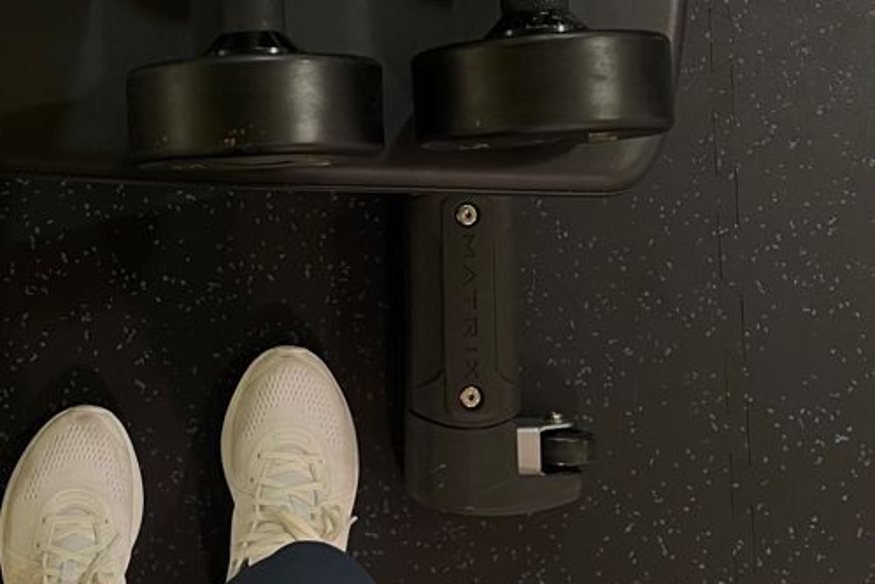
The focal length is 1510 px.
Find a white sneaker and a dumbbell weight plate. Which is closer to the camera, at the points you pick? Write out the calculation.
White sneaker: at (71, 556), depth ≈ 115.8 cm
Dumbbell weight plate: at (542, 88), depth ≈ 77.1 cm
Depths: 77.1 < 115.8
Answer: dumbbell weight plate
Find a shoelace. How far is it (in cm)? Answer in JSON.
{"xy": [72, 569], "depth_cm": 115.6}
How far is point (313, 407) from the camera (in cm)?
119.4
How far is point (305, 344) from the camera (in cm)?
125.1
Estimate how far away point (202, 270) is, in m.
1.248
